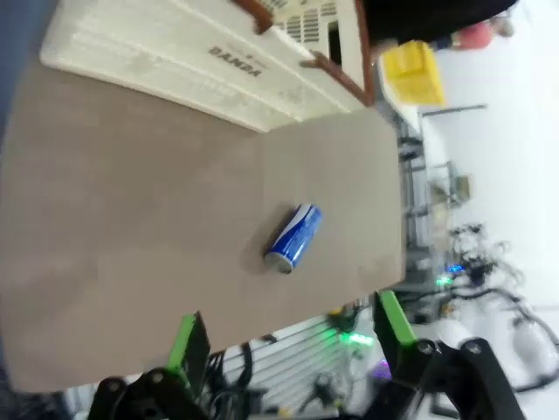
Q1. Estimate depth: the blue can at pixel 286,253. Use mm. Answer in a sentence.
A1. The camera is separated from the blue can at pixel 286,253 by 497 mm.

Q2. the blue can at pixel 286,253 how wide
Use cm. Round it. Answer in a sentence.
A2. The real-world width of the blue can at pixel 286,253 is close to 5 cm.

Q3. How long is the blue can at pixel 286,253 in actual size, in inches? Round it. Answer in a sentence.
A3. Tip to tip, the blue can at pixel 286,253 measures about 5 in.

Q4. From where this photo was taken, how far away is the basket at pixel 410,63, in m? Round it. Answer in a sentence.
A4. The basket at pixel 410,63 lies at roughly 1.06 m from the camera.

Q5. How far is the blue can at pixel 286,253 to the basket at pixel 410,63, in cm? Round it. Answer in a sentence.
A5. The vector from the blue can at pixel 286,253 to the basket at pixel 410,63 has a length of 99 cm.

